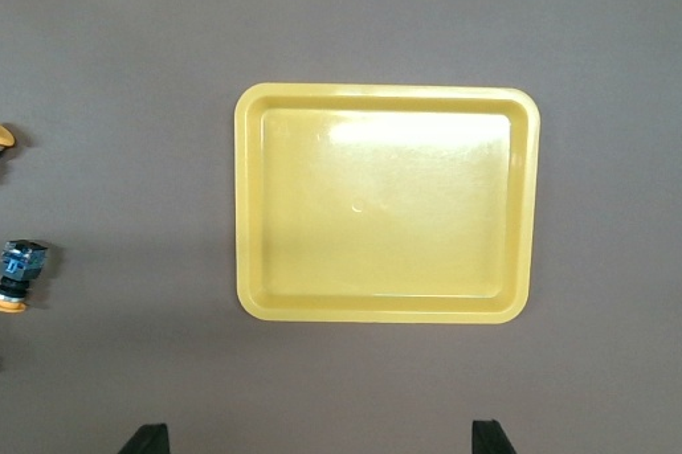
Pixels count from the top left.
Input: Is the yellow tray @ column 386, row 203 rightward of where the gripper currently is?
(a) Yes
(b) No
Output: (a)
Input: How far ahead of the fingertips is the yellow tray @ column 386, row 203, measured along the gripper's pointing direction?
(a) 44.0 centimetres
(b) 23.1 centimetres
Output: (a)
